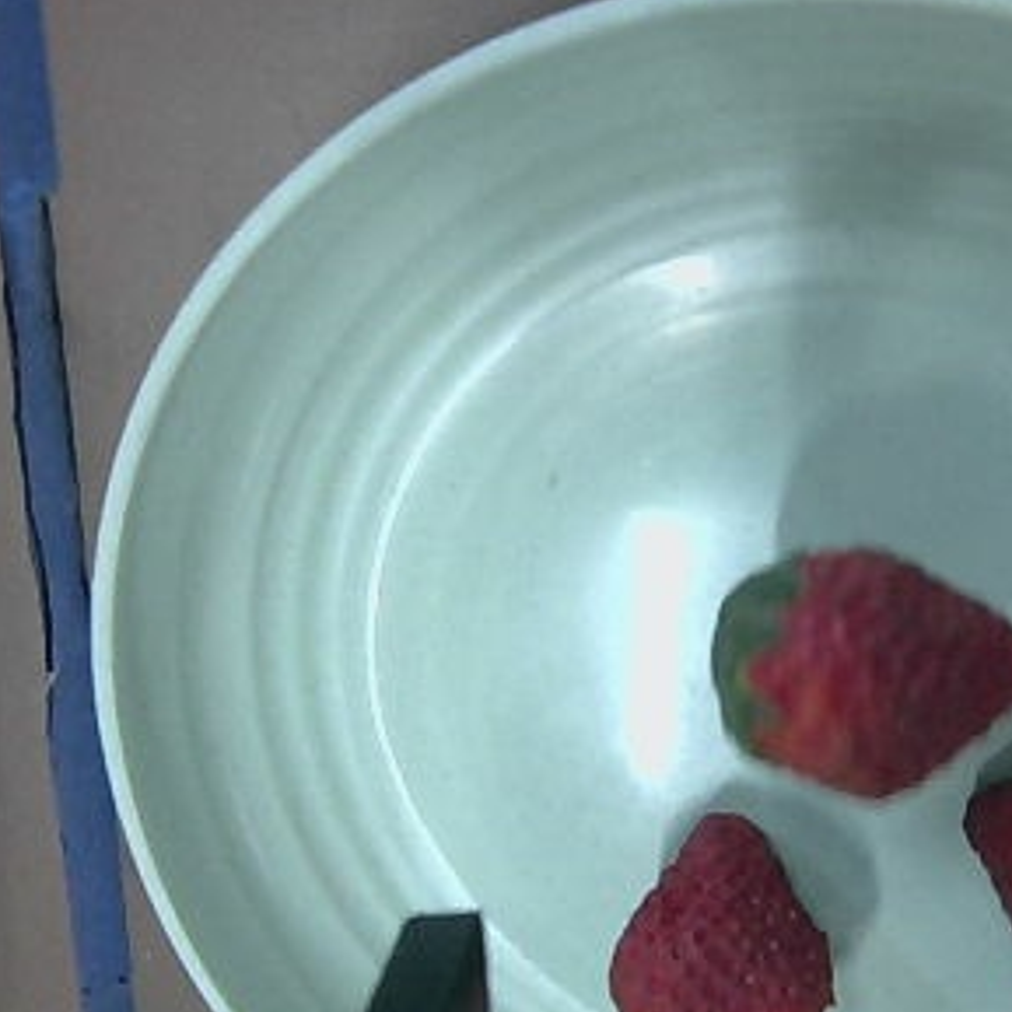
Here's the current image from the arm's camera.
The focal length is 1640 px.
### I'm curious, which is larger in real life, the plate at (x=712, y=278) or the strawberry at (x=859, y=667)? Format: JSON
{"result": "plate"}

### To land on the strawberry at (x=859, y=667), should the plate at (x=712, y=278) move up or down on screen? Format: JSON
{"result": "down"}

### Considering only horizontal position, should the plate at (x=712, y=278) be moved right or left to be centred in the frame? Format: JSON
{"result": "left"}

